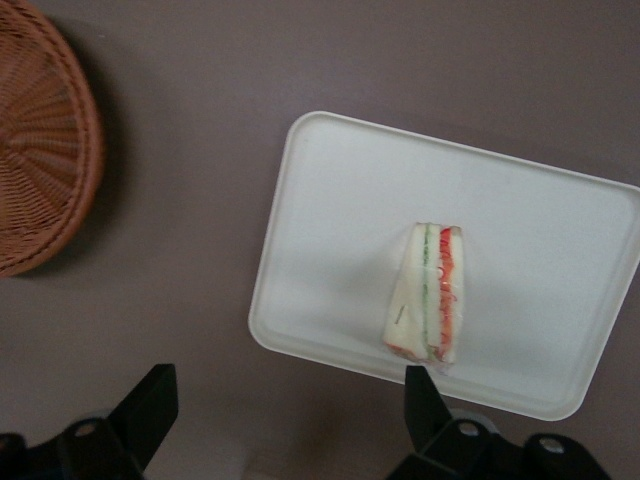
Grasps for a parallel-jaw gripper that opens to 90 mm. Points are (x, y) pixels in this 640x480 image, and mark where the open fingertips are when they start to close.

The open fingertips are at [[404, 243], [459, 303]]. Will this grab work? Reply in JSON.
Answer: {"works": false, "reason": "slips"}

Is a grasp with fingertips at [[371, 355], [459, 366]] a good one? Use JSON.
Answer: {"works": false, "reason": "slips"}

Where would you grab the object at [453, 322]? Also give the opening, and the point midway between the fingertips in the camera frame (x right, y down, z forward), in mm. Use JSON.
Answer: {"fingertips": [[387, 303], [469, 321]], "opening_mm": 82, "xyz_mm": [102, 65, 376]}

